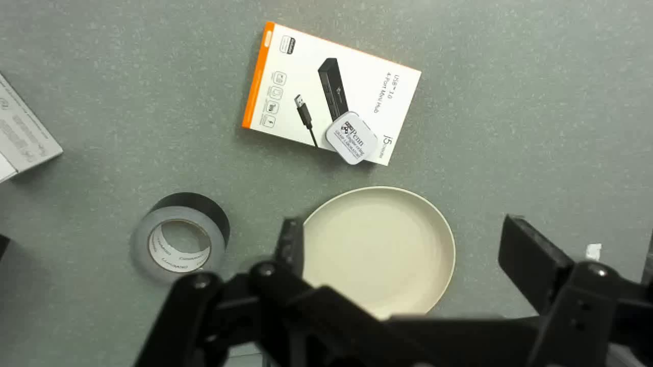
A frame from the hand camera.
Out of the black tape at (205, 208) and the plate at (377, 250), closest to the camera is the black tape.
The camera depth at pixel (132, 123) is 481 millimeters.
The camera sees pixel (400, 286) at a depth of 612 millimeters.
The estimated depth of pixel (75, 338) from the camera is 585 millimeters.
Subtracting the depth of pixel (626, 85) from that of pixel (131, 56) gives -85 millimeters.
